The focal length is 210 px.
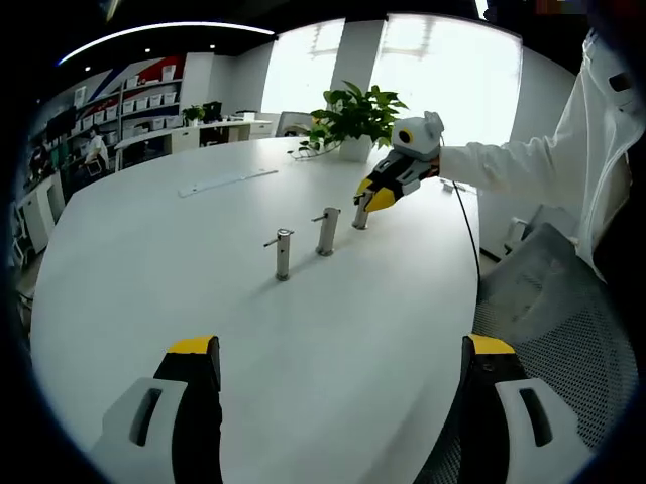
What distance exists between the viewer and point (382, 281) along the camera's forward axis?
0.28 meters

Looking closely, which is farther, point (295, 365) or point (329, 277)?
point (329, 277)

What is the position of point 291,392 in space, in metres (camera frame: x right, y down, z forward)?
(-0.038, 0.120, 0.142)

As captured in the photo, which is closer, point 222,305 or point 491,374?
point 491,374

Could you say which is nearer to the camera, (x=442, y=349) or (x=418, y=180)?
(x=442, y=349)

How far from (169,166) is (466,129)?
256.1 cm

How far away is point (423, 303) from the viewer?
255 millimetres

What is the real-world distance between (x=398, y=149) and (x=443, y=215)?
0.30 meters

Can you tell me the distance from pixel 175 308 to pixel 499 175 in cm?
53.8

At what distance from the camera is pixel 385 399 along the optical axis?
0.483 feet

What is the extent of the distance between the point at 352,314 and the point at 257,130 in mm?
3370

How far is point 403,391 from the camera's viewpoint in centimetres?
15.5

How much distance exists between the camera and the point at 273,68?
2.96 metres

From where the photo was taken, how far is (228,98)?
12.957 ft

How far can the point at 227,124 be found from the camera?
2520 mm

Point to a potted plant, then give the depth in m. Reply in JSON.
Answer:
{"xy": [354, 117], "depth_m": 0.740}

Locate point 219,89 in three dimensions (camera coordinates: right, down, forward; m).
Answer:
(-2.938, -3.927, 3.624)

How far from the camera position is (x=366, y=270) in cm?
29.1
